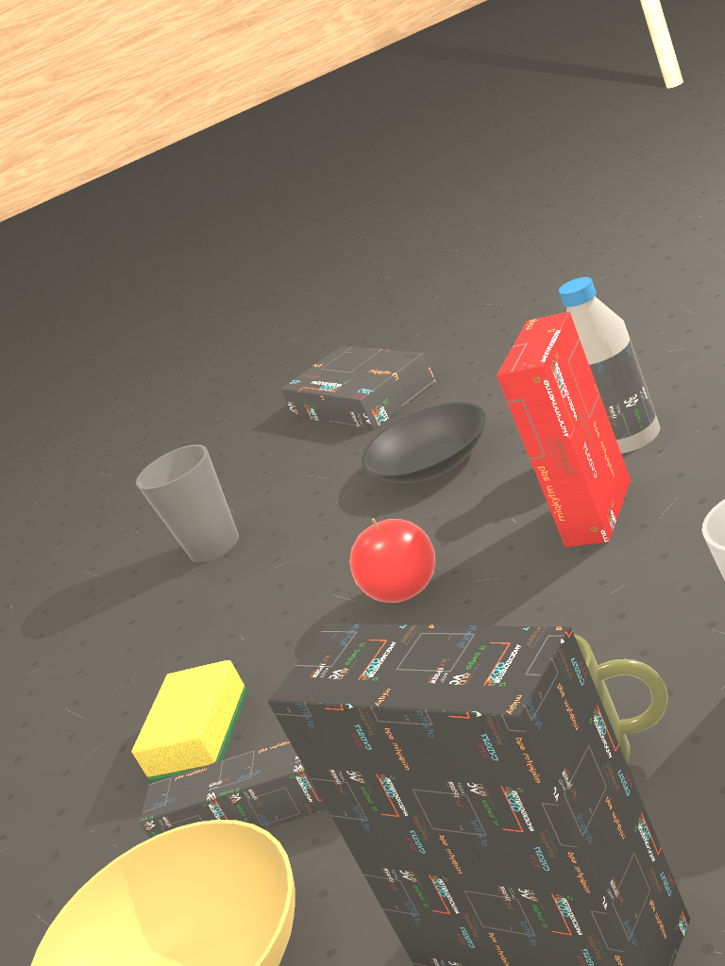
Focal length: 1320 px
1. From the camera's point of view, is the spot at pixel <561, 8> or the cup @ <190, 502> farther away?
the spot at pixel <561, 8>
2. Range to the box @ <483, 794> in centimetres?
64.6 centimetres
3. Does the spot at pixel <237, 795> lie farther from the camera than the spot at pixel <632, 406>? True or false?
false
4. Compare the depth of the spot at pixel <385, 712> and the sponge @ <190, 721>. Which is farther?
the sponge @ <190, 721>
5. Give me the range from the camera to the spot at pixel <107, 705>. Use centimetres.
118.3 centimetres
